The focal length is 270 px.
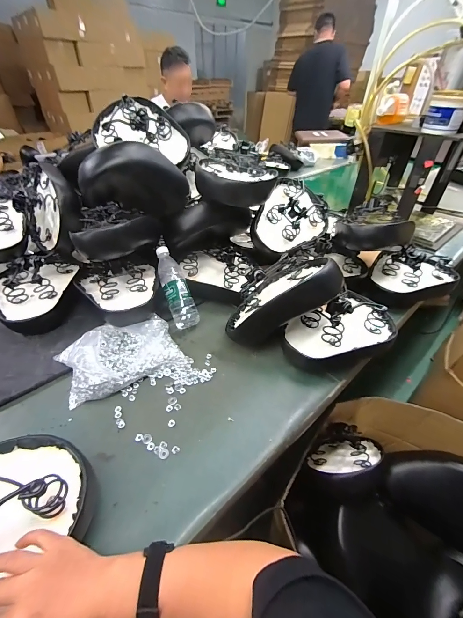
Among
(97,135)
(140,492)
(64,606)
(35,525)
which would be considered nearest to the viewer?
(64,606)

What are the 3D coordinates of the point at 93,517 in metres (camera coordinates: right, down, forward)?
(-0.201, 0.304, 0.396)

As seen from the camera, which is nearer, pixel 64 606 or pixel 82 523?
pixel 64 606

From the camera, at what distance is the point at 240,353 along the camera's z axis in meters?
0.650

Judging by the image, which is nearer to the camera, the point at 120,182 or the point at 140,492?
the point at 140,492

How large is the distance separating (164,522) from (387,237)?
77.1cm

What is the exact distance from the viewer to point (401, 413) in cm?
77.7

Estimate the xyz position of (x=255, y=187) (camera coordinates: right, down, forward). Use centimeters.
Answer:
(6.0, -30.6, 68.7)

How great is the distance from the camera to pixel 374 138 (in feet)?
3.345

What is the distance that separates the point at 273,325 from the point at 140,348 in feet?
1.013

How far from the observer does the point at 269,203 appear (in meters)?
0.822

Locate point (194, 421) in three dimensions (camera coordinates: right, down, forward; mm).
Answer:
(-71, 216, 522)

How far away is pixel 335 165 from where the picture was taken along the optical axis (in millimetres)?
2032

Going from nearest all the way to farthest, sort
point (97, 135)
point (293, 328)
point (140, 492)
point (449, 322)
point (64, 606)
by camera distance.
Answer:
point (64, 606) → point (140, 492) → point (293, 328) → point (97, 135) → point (449, 322)

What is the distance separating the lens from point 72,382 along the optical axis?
554 mm

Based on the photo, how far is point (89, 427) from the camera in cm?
51.5

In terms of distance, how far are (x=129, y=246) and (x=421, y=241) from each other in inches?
41.64

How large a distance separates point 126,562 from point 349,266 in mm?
805

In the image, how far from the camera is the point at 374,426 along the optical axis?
83.8 cm

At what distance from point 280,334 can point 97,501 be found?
1.453ft

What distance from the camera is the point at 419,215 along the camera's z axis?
4.021 ft

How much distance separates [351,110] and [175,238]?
1.858m

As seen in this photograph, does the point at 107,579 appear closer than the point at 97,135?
Yes
